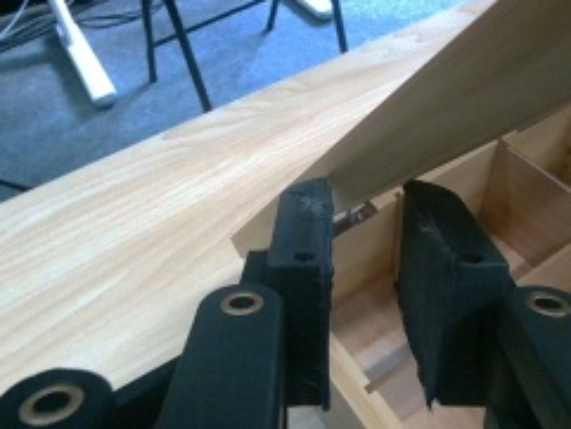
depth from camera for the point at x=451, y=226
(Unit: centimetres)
8.3
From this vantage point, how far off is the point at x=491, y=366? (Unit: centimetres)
7.4
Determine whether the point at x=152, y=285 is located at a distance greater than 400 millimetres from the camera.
No.
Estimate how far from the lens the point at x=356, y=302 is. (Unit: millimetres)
290
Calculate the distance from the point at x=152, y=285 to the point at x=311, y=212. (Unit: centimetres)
24.7
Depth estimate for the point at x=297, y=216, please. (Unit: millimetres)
91
